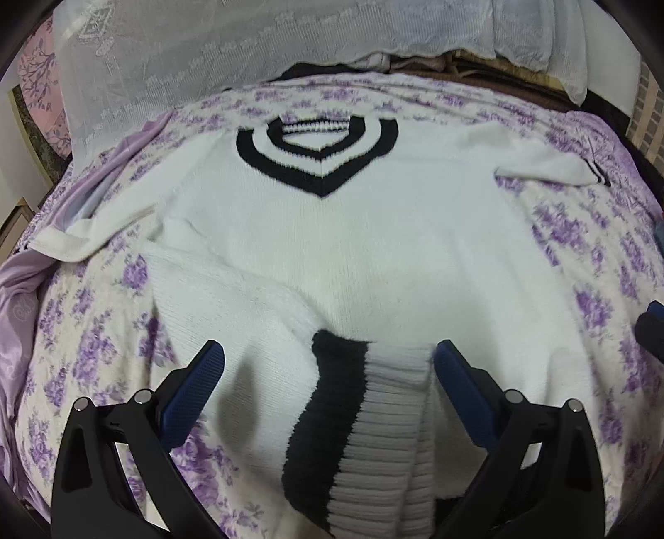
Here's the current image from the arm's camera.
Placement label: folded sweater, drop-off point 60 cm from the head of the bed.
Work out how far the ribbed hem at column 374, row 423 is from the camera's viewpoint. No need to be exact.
From the look of it, the ribbed hem at column 374, row 423 is 0.09 m from the camera.
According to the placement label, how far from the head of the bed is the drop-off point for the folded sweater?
60 cm
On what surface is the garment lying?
A bed with a floral cover
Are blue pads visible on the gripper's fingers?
Yes, the gripper's fingers have blue pads.
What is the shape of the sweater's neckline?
A V shape
